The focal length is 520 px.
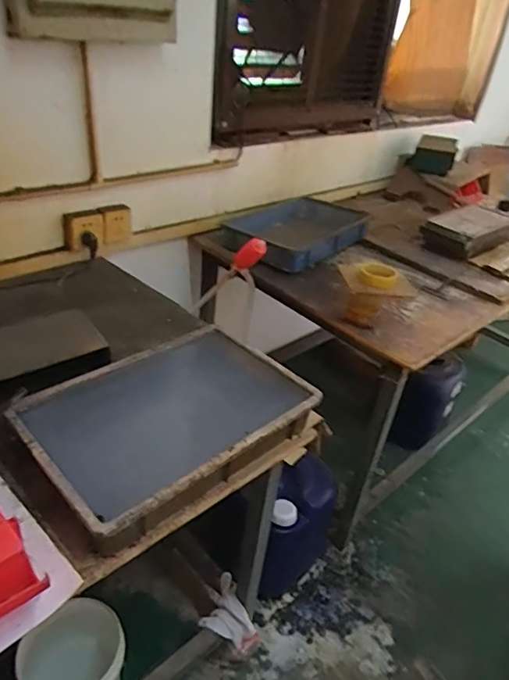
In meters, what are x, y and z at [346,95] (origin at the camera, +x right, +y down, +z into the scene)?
(0.337, -0.897, 1.916)

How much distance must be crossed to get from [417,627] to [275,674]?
0.44m

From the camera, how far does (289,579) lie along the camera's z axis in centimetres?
157.8

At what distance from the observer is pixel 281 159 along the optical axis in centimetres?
177.0

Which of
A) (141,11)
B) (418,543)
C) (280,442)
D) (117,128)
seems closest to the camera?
(280,442)

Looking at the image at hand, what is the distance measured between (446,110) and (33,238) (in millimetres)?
2159

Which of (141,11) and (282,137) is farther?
(282,137)

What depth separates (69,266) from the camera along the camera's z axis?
1.35m

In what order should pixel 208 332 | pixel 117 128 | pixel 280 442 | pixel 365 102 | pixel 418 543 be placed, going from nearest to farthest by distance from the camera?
1. pixel 280 442
2. pixel 208 332
3. pixel 117 128
4. pixel 418 543
5. pixel 365 102

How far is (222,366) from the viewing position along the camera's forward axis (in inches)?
42.88

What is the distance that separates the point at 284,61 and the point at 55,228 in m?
1.01

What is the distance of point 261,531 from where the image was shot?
112.9 cm

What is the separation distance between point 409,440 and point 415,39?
1601 millimetres

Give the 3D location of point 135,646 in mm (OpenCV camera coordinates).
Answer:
(-327, 841, 1431)

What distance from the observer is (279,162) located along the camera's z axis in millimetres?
1766

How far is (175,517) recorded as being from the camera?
2.545 ft

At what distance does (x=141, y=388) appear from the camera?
1.03 m

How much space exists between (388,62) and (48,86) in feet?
4.64

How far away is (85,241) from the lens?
1353mm

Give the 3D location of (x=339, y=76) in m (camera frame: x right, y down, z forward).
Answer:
(0.302, -0.930, 1.840)

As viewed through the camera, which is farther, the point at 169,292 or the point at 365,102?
the point at 365,102

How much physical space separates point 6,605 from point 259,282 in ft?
3.56

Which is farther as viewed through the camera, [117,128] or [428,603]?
[428,603]
